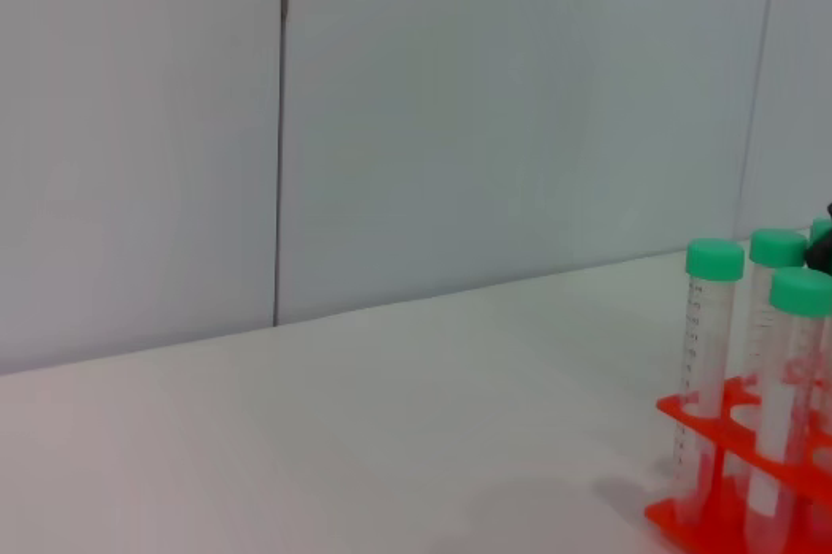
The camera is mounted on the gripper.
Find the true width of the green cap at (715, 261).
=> 2.0 cm.
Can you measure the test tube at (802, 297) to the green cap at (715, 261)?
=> 3.6 cm.
